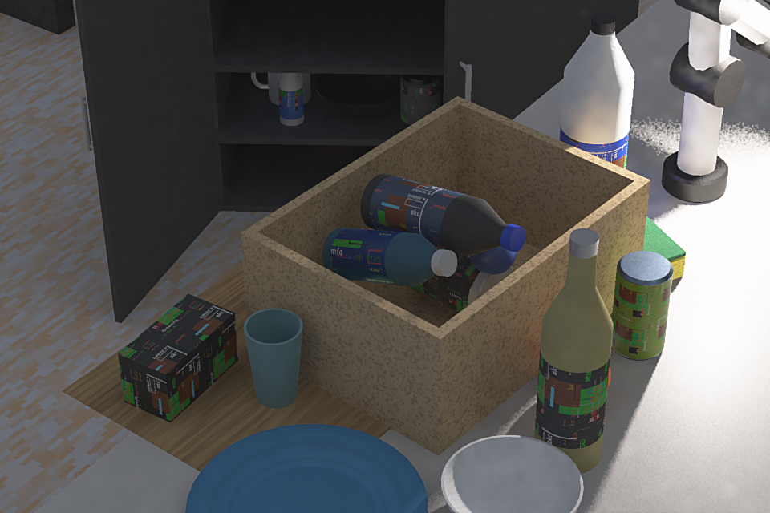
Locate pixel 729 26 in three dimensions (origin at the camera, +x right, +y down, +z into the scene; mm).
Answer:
(441, -295, 2207)

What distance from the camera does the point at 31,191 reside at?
3740 millimetres

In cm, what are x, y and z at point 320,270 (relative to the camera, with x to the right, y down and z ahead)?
(-7.3, 1.6, 194.1)

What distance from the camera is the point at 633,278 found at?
2.009 metres

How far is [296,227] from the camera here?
2.057 m

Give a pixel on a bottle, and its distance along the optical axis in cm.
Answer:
(575, 360), 182.0 cm

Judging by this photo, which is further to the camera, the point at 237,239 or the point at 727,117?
the point at 237,239

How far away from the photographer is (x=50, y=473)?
3.035 m

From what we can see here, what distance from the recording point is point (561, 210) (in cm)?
219.1

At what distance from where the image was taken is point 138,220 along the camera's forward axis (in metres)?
3.332

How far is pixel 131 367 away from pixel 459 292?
0.407 m

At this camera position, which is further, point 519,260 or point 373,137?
point 373,137

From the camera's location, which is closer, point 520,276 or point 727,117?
point 520,276

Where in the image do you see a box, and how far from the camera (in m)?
(178, 357), 1.966 m

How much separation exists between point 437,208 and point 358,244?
0.106 metres

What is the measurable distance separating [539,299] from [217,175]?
5.690 feet

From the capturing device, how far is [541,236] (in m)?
2.239

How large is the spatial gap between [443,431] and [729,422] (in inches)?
13.26

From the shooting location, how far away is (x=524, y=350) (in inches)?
78.91
